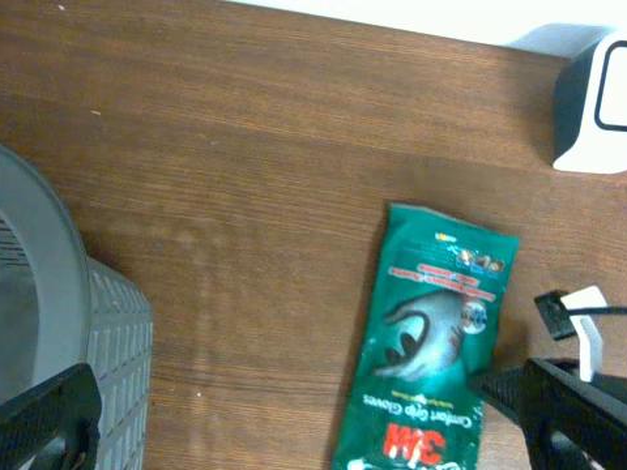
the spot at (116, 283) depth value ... 0.295 meters
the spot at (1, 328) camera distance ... 0.388 meters
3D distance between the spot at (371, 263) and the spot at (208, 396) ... 0.212 meters
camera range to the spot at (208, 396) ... 0.414 meters
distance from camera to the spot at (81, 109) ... 0.445 meters
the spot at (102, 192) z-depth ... 0.434 meters
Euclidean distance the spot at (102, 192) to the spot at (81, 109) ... 0.095 meters
